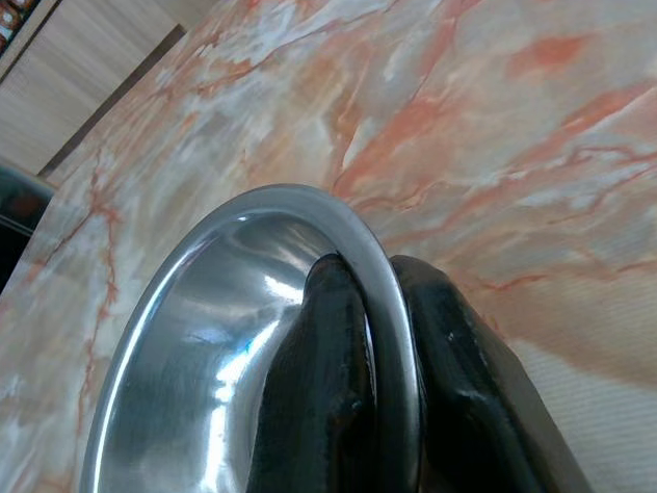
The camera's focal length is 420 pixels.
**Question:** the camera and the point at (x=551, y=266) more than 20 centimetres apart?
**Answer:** no

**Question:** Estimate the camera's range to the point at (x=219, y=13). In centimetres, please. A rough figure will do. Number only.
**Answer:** 57

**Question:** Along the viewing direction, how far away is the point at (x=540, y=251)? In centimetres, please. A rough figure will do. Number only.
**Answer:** 12

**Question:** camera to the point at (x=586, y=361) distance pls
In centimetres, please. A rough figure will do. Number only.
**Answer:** 10

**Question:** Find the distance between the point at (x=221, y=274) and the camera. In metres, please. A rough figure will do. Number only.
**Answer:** 0.15

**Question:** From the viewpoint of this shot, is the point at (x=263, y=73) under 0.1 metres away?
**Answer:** no

